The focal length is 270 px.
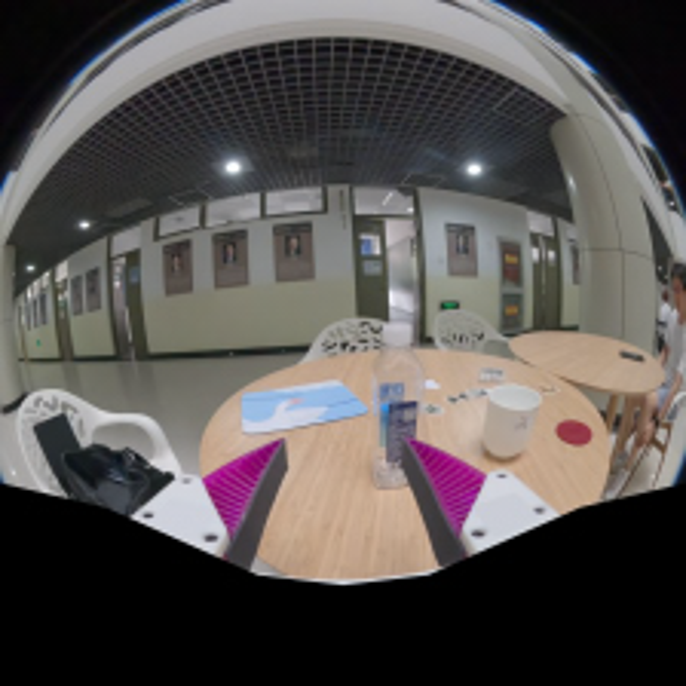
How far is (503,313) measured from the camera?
4.48 metres

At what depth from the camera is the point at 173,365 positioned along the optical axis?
3.85 m

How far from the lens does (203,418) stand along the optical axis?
7.259 feet

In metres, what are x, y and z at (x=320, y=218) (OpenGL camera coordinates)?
(-0.367, 1.923, -3.878)

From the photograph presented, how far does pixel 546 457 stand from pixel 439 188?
460.9 cm

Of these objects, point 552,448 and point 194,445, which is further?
point 194,445

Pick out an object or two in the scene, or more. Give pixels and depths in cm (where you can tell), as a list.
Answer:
- dark bag (105, 470)
- white cup (509, 421): 31.2 cm
- round wooden table (338, 506): 29.3 cm
- clear water bottle (393, 433)
- dark grid ceiling (338, 87)

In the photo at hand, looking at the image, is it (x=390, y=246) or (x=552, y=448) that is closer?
(x=552, y=448)

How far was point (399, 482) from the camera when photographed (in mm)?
315

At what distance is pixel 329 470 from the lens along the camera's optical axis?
371 mm

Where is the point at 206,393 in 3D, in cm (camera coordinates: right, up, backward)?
(-157.1, -59.1, -276.0)

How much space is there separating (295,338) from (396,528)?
13.508 feet

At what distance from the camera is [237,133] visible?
1.76m

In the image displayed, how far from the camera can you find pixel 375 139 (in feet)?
7.28

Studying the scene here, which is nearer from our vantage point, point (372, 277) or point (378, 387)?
point (378, 387)

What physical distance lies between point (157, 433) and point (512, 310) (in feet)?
18.18

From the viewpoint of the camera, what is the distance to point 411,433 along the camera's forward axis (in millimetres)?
302

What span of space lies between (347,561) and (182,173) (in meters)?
3.56
